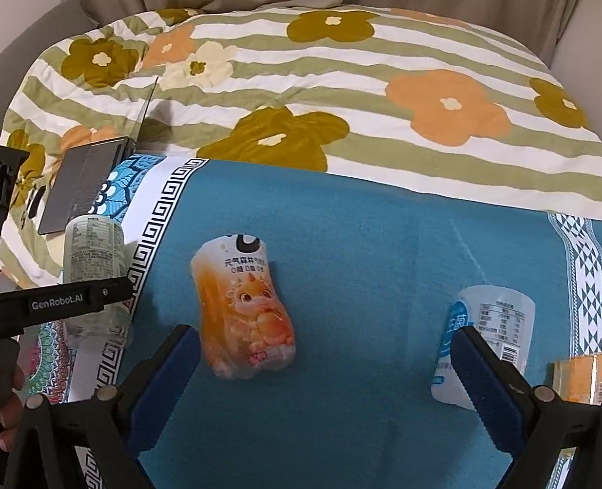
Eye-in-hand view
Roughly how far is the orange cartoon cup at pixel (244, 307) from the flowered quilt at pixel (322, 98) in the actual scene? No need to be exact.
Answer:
The orange cartoon cup at pixel (244, 307) and the flowered quilt at pixel (322, 98) sit about 56 centimeters from each other.
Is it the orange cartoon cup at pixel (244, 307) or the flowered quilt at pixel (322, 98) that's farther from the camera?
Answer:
In this photo, of the orange cartoon cup at pixel (244, 307) and the flowered quilt at pixel (322, 98), the more distant one is the flowered quilt.
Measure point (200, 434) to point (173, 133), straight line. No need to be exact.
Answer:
The Euclidean distance from point (200, 434) to point (173, 133) measures 63 centimeters.
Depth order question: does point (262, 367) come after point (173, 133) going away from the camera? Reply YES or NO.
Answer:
NO.
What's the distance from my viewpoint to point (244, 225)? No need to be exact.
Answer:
The distance between the lens and point (244, 225) is 26 centimeters.
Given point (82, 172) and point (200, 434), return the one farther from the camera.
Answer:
Between point (82, 172) and point (200, 434), the object deeper in the scene is point (82, 172).
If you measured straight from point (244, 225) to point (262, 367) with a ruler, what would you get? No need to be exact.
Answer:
The direct distance between point (244, 225) and point (262, 367) works out to 13 centimeters.
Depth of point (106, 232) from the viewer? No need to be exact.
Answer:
Point (106, 232) has a depth from the camera of 22 centimeters.
